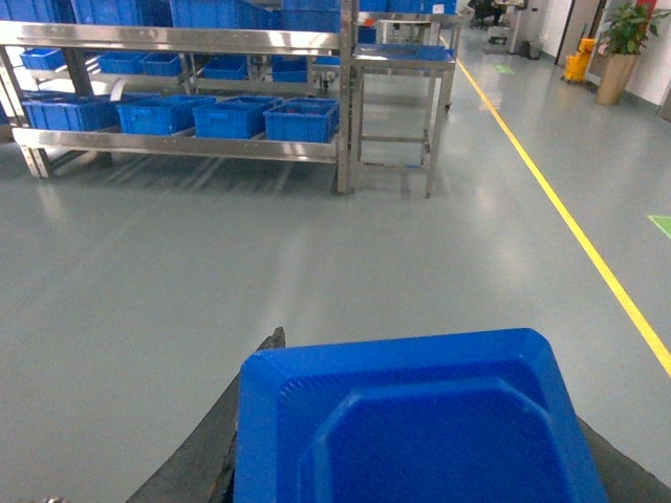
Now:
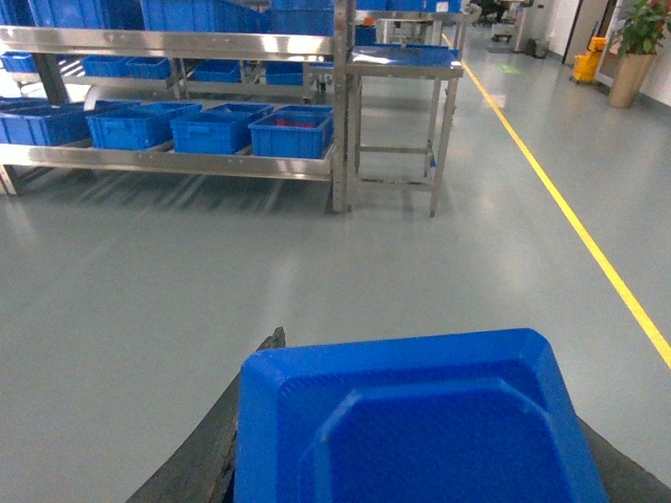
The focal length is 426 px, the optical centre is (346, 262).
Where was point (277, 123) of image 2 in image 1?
[288, 111]
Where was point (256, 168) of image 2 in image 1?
[269, 151]
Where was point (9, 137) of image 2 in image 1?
[47, 124]
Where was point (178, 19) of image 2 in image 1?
[203, 17]
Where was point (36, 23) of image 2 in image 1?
[77, 21]
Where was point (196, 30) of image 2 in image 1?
[219, 27]
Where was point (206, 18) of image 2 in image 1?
[227, 16]
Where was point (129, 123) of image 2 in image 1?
[155, 110]
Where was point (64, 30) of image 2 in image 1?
[103, 27]
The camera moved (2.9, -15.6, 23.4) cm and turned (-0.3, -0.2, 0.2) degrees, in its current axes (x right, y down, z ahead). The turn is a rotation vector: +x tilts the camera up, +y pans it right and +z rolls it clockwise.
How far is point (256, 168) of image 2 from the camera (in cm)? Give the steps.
Same point in image 1: (269, 151)
Lens distortion: small
With the camera's turn undone = (269, 151) rotated by (0.3, 0.2, -0.2) degrees = (270, 149)
Parallax in y = 149 − 168 = -19 px
Pixels from centre = 149 − 262 = -113 px
Depth = (focal length × move down − pixels from centre × move ahead) / parallax = (426 × (-15.6) − (-113) × 23.4) / (-19) = (-6645.6 − (-2644.2)) / (-19) = -4001.4 / (-19) = 210.6 cm
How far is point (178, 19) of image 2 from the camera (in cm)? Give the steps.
Same point in image 1: (203, 17)
Lens distortion: small
With the camera's turn undone = (203, 17) rotated by (0.3, 0.2, -0.2) degrees = (203, 15)
Parallax in x = 203 − 178 = 25 px
Pixels from centre = 203 − 346 = -143 px
Depth = (focal length × move right − pixels from centre × move ahead) / parallax = (426 × 2.9 − (-143) × 23.4) / 25 = (1235.4 − (-3346.2)) / 25 = 4581.6 / 25 = 183.3 cm
